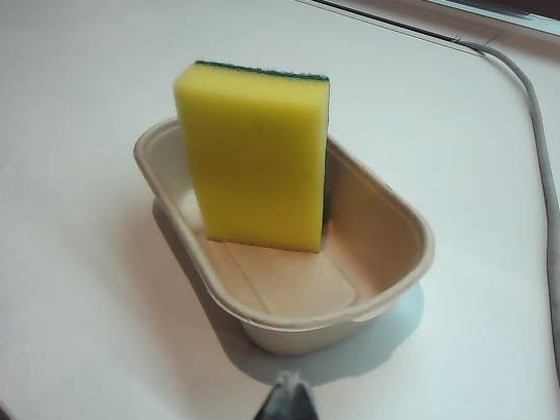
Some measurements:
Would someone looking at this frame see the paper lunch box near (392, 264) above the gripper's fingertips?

Yes.

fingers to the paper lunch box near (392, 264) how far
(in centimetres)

About 16.6 centimeters.

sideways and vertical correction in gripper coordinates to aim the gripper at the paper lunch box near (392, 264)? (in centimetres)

You'd move 4.0 centimeters to the right and 7.7 centimeters down.

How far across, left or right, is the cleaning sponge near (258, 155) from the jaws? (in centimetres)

3.0 centimeters to the left, roughly.

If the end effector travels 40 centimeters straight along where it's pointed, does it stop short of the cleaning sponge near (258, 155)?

No.

